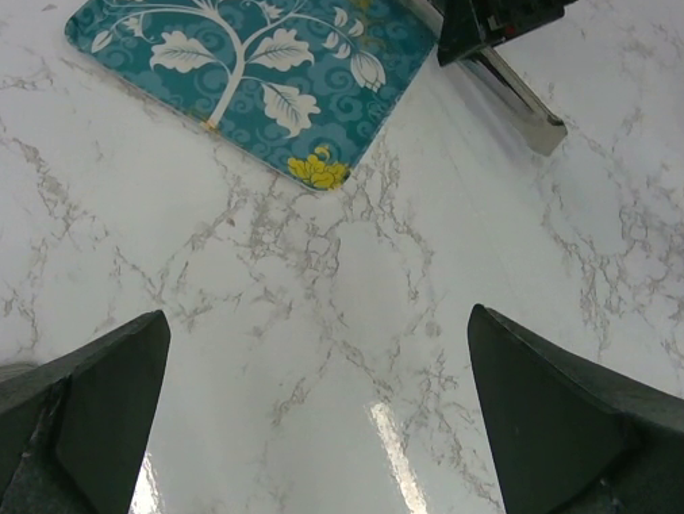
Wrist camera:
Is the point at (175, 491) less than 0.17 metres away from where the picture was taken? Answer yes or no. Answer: no
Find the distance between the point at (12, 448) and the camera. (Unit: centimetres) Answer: Roughly 7.4 centimetres.
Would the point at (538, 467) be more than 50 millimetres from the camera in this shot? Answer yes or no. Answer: yes
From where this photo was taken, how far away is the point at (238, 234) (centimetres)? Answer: It's 40.6 centimetres away.
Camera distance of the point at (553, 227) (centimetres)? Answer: Maybe 46.5 centimetres.
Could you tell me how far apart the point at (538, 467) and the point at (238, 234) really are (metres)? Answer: Around 0.331 metres, point to point.
